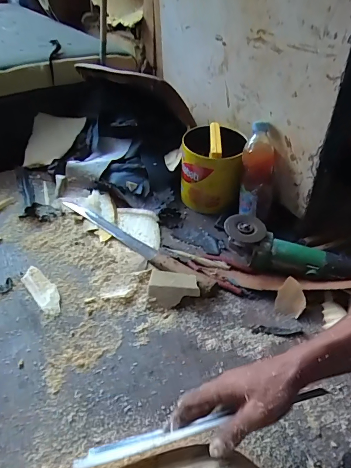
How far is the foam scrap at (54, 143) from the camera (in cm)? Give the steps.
Opposite edges: (23, 166), (85, 117)
True size ≈ 24.6 cm
Apparent size = √((85 - 23)² + (166 - 117)²) = 79 px
Focal length ≈ 350 px
Distance = focal length · true size / apparent size = 350 · 24.6 / 79 = 109.0 cm
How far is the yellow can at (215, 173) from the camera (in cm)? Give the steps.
Opposite edges: (213, 123), (213, 214)
True size ≈ 22.0 cm
Apparent size = 214 - 123 = 91 px
Distance = focal length · true size / apparent size = 350 · 22.0 / 91 = 84.6 cm
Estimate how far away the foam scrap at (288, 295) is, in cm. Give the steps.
Opposite edges: (293, 277), (281, 314)
True size ≈ 7.2 cm
Apparent size = √((293 - 281)² + (314 - 277)²) = 39 px
Distance = focal length · true size / apparent size = 350 · 7.2 / 39 = 64.6 cm
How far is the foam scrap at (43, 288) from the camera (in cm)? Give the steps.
Opposite edges: (28, 268), (59, 313)
True size ≈ 10.5 cm
Apparent size = √((59 - 28)² + (313 - 268)²) = 55 px
Distance = focal length · true size / apparent size = 350 · 10.5 / 55 = 66.8 cm
